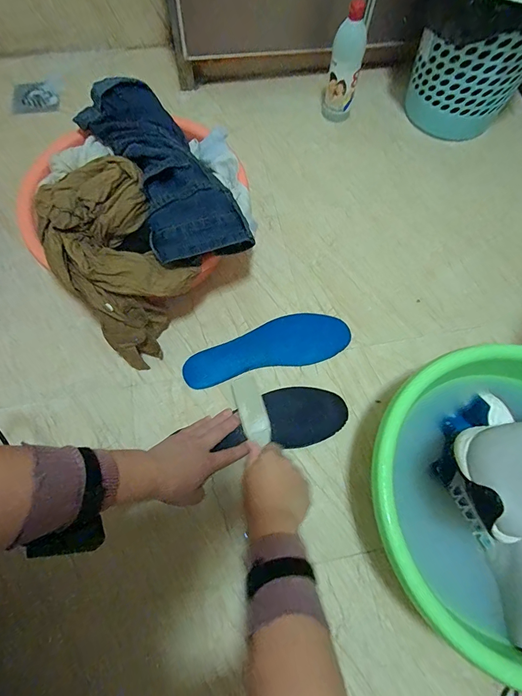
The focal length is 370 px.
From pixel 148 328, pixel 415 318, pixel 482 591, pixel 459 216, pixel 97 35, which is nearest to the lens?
pixel 482 591

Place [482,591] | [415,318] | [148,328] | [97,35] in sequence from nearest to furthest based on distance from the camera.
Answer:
[482,591] < [148,328] < [415,318] < [97,35]

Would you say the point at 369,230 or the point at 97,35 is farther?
the point at 97,35

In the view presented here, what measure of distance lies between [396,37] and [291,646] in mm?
1085

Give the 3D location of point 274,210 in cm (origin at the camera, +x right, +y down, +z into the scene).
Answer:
(2.7, -26.8, 71.9)

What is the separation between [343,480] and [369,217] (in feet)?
1.592

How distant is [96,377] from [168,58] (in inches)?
32.64

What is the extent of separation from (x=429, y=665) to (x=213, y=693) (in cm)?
27.1

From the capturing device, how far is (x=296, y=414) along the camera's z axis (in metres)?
0.565

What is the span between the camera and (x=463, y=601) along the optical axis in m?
0.428

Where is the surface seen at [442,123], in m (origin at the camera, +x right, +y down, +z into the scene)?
(0.381, -0.473, 0.768)

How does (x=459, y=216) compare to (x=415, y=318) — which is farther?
(x=459, y=216)

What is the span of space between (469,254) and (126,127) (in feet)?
2.062

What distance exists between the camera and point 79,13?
32.15 inches

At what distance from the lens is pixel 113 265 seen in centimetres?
48.9

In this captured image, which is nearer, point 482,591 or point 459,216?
point 482,591

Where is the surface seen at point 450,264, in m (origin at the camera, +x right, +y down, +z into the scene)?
(0.349, -0.154, 0.672)

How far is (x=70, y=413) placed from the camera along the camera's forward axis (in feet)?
1.860

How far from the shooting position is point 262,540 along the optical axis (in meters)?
0.399

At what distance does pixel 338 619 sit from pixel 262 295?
1.603 ft

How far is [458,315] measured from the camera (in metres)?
0.632

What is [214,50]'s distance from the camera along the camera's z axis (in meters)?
0.790

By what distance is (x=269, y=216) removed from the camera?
0.714 meters
